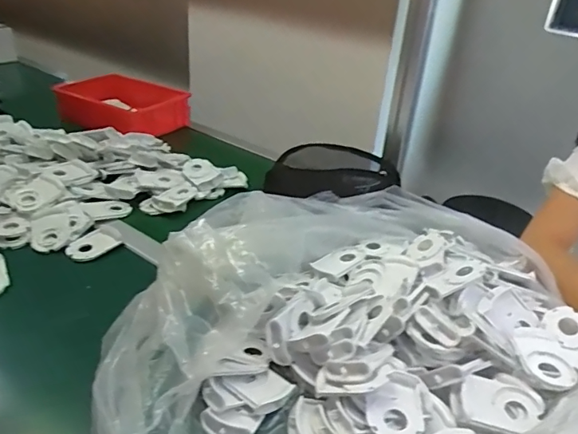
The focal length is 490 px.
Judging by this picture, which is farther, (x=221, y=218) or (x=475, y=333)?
(x=221, y=218)

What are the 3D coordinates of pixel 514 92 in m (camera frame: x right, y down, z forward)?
(0.749, -0.414, 1.609)

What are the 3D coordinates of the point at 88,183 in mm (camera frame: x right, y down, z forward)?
(-354, -60, 877)

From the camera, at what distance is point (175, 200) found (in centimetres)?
87.8

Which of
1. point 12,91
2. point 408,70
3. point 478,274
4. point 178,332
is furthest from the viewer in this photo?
point 12,91

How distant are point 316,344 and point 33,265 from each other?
436mm

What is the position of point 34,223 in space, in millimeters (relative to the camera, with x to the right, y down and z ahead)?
(-388, 10, 758)

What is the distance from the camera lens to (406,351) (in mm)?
587

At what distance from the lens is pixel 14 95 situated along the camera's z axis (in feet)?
3.664

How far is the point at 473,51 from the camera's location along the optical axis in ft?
5.031

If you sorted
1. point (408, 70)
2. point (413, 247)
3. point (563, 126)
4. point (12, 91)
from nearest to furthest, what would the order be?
point (413, 247), point (408, 70), point (12, 91), point (563, 126)

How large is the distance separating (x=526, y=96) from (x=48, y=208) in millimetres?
1489

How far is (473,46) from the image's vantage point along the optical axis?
5.008ft

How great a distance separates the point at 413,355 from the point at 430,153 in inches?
53.22

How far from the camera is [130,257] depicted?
754mm

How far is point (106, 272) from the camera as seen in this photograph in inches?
28.09

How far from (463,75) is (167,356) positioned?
1399mm

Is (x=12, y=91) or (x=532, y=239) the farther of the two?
(x=12, y=91)

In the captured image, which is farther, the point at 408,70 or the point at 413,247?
the point at 408,70

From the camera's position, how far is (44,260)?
0.718 metres

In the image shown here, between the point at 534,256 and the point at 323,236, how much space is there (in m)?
0.324

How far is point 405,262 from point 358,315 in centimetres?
14.5

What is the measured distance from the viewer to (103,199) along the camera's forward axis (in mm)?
859
